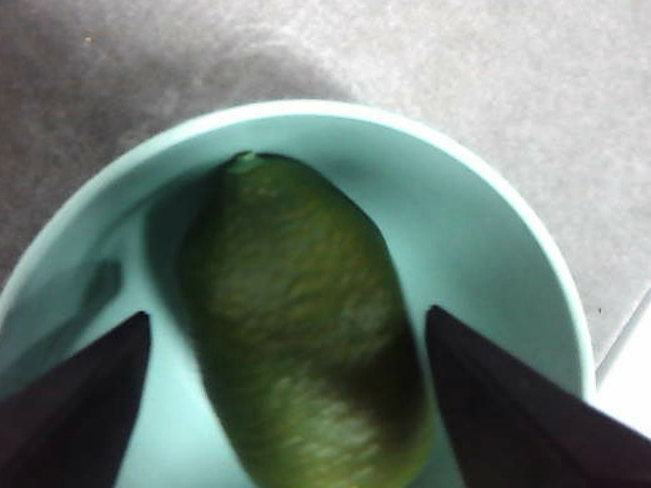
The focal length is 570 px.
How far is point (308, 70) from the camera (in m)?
0.168
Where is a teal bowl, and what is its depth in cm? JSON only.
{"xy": [487, 225], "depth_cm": 12.7}
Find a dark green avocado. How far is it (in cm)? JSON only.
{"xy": [300, 312], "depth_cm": 11.0}
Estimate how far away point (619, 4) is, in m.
0.188
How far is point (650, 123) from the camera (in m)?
0.190
